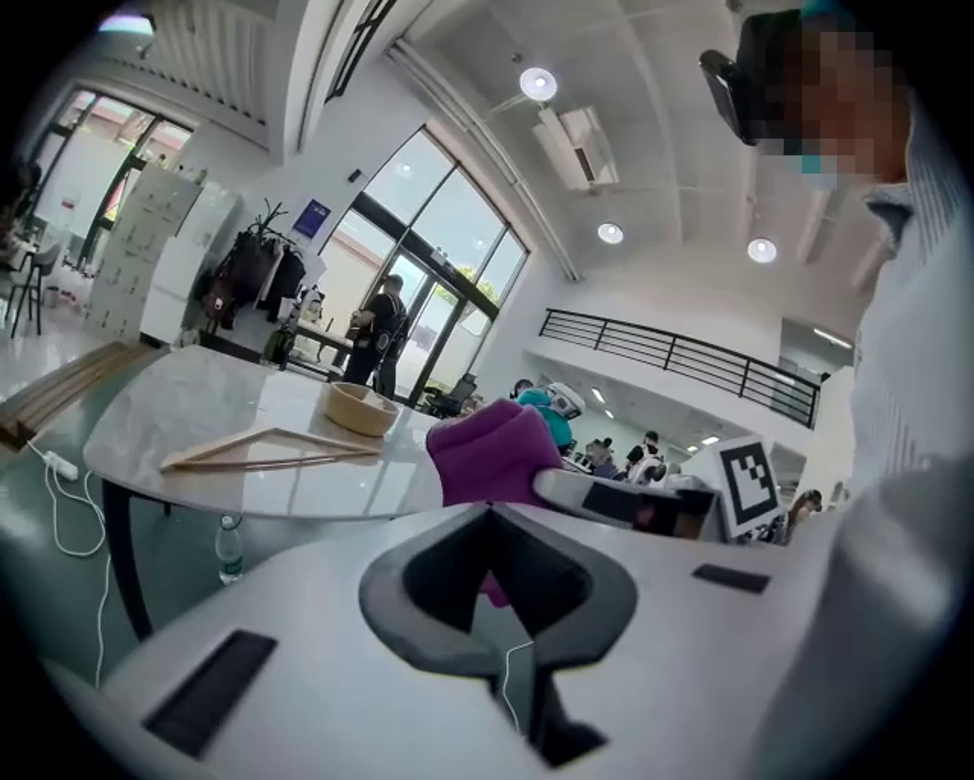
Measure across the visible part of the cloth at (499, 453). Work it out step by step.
Physical size ≈ 11.1 cm
Edge pixels: (428, 453), (559, 453)
Size in the image = 559 - 428 = 131 px
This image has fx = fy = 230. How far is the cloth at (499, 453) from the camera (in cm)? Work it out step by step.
Distance from the camera = focal length * physical size / size in the image = 230 * 11.1 / 131 = 19.5 cm
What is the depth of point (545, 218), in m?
4.01
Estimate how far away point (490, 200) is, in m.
3.88
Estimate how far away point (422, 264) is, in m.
3.55
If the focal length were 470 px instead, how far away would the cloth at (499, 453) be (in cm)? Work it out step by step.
Distance from the camera = focal length * physical size / size in the image = 470 * 11.1 / 131 = 39.8 cm
